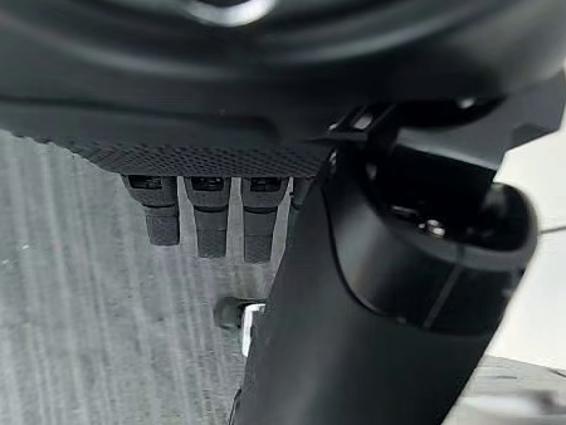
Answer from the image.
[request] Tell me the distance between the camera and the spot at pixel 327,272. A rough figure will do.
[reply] 63 mm
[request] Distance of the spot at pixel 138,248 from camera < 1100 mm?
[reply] yes
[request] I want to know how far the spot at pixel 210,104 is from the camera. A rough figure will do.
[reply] 59 mm
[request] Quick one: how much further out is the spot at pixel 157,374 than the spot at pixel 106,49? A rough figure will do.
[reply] 515 mm
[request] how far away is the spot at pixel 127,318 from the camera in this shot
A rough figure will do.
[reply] 560 mm
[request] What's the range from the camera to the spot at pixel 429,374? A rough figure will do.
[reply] 64 mm
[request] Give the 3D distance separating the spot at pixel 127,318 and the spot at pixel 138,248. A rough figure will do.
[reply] 109 mm
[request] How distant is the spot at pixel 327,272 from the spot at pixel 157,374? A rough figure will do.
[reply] 593 mm
